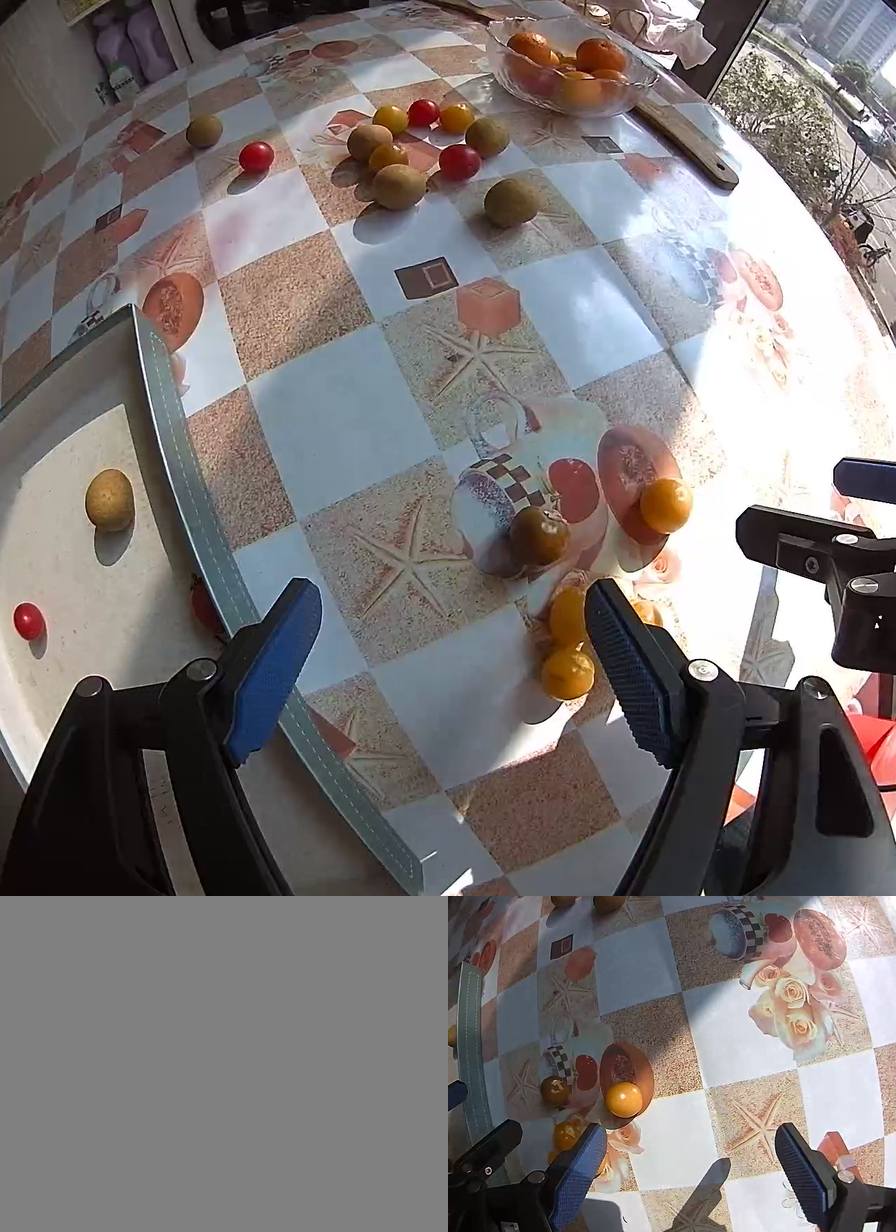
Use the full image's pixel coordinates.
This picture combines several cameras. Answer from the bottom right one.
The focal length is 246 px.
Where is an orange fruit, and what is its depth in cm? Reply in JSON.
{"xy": [623, 1099], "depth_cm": 14.7}
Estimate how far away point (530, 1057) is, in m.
0.181
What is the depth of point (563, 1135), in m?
0.156
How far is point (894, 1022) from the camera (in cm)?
13.4
